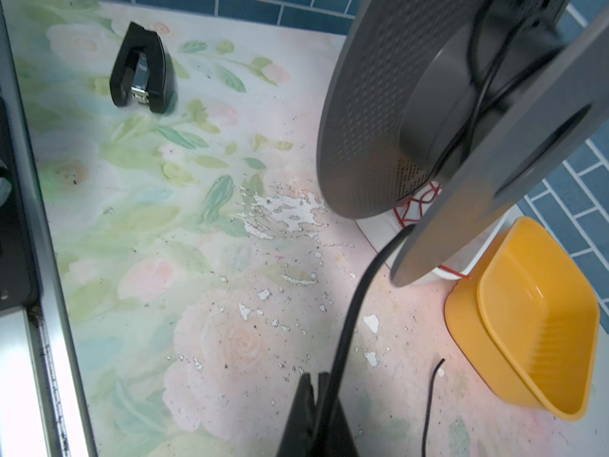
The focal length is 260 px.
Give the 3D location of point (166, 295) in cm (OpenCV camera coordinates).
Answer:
(-12.1, 5.6, 22.9)

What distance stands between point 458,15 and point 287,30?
0.448 metres

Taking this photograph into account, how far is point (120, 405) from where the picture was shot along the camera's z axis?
0.187 meters

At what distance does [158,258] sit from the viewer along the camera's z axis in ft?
0.787

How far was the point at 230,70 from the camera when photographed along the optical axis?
1.257 feet

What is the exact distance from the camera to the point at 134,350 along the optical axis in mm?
204

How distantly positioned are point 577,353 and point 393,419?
0.885ft

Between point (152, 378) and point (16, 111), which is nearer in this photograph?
point (152, 378)

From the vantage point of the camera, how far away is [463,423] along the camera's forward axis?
27.3 cm

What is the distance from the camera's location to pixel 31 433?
0.168 metres

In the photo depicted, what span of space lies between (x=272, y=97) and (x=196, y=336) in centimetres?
32.1

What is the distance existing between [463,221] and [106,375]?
0.259m

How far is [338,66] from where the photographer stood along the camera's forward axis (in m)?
0.107

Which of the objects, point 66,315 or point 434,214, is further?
point 66,315

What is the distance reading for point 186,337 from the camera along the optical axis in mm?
220

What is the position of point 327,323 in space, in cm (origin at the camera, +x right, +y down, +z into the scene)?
(2.5, 9.5, 26.8)

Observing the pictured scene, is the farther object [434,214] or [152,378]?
[152,378]

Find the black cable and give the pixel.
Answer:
[352, 312]
